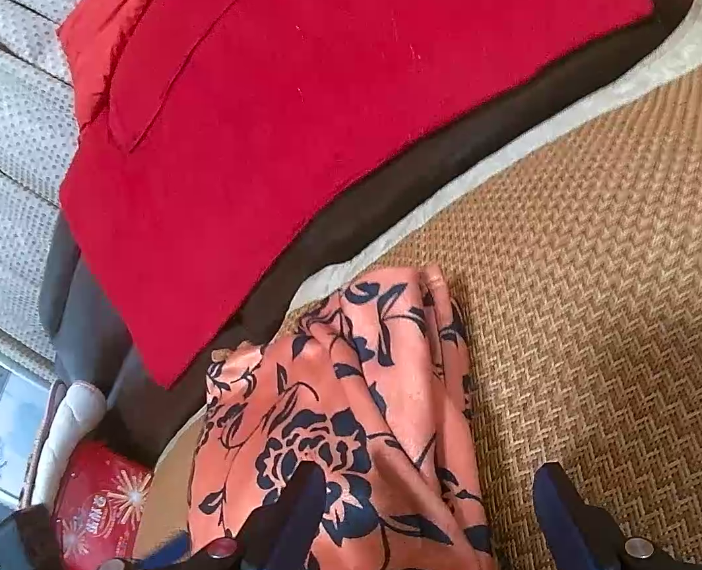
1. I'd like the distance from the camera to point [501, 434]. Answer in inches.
7
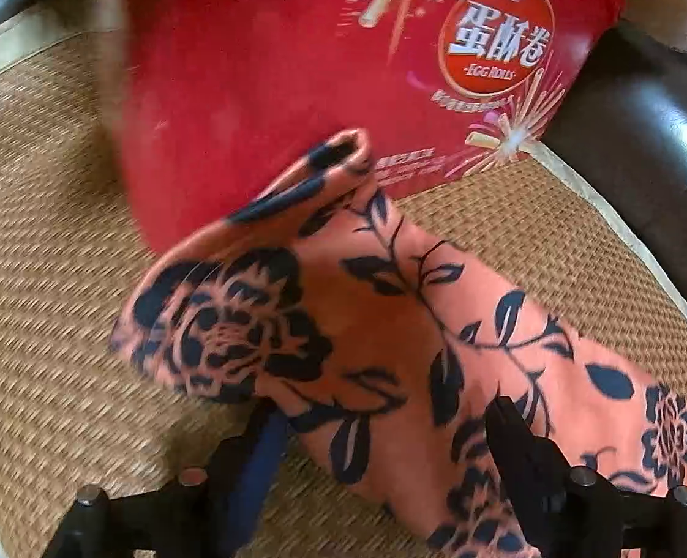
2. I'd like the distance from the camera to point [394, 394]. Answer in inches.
5
